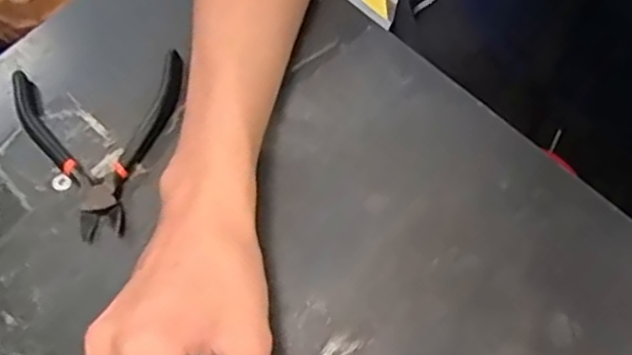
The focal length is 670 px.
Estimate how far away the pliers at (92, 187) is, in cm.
39.9
